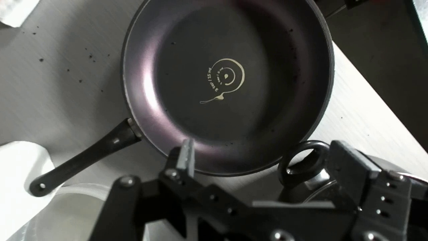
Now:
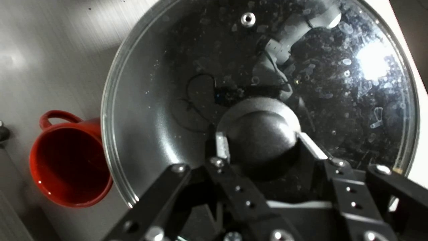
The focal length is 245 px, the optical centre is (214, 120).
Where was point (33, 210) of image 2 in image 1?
out of view
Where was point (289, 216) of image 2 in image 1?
on the gripper
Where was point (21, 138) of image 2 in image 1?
out of view
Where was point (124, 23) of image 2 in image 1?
[232, 180]
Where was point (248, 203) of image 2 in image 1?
on the gripper
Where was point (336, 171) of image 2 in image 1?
on the gripper
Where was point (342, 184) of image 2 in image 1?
on the gripper
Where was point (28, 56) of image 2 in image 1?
hidden
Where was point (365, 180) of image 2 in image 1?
on the gripper
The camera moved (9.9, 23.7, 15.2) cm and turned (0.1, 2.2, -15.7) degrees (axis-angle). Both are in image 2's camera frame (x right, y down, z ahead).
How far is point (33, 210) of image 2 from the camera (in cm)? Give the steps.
Same point in image 1: out of view, so can't triangulate
Estimated depth ≈ 35.2 cm
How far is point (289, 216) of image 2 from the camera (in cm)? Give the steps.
Same point in image 1: it moves with the camera, so can't triangulate
Estimated depth ≈ 9.2 cm
